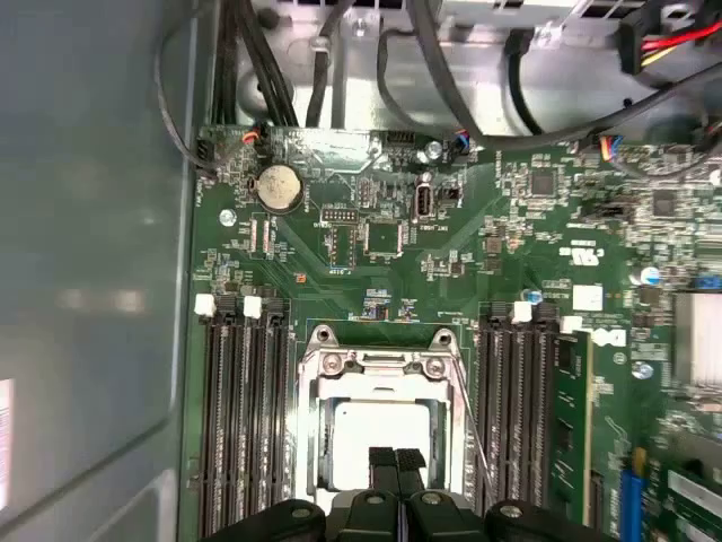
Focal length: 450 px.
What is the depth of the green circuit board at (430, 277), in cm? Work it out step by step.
Real size: about 23.3 cm
Opposite edges: (195, 204), (672, 352)
Size in pixels = sqrt((672 - 195)^2 + (352 - 204)^2) = 499 px
Distance from the camera = focal length * real size / size in pixels = 450 * 23.3 / 499 = 21.0 cm
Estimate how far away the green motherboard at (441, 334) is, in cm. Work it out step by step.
Real size: about 22.6 cm
Opposite edges: (188, 334), (675, 334)
Size in pixels = 675 - 188 = 487 px
Distance from the camera = focal length * real size / size in pixels = 450 * 22.6 / 487 = 20.9 cm
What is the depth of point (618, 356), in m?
0.206
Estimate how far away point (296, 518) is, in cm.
9.4
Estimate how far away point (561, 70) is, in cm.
22.5
